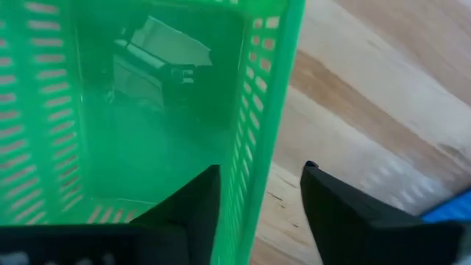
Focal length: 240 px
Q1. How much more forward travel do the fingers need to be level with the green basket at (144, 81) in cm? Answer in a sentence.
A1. Ignoring sideways offset, the green basket at (144, 81) is ahead of the fingertips along the approach axis by 3.7 cm.

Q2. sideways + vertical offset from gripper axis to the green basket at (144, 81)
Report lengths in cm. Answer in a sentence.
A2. Pointing the fingers straight at the green basket at (144, 81) calls for a shift of 6.4 cm to the left and 3.6 cm up.

